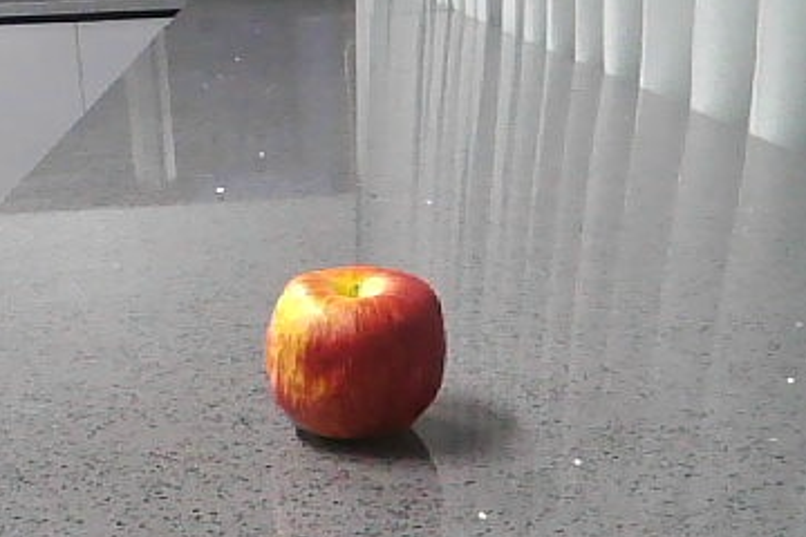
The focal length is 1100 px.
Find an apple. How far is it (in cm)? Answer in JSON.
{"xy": [354, 347], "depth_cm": 40.9}
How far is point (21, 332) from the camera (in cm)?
59.3
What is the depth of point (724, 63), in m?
1.09
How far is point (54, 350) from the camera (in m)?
0.56
